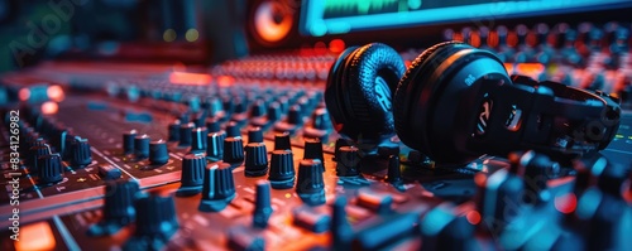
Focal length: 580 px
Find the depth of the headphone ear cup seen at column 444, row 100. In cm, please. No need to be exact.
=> Around 37 cm.
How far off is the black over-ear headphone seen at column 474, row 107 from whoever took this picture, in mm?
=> Around 367 mm.
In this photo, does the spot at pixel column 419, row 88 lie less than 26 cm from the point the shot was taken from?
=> No.
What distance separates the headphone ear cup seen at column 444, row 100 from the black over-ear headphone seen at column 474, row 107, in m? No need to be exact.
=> Around 0.02 m.
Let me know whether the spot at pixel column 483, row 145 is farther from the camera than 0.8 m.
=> No.
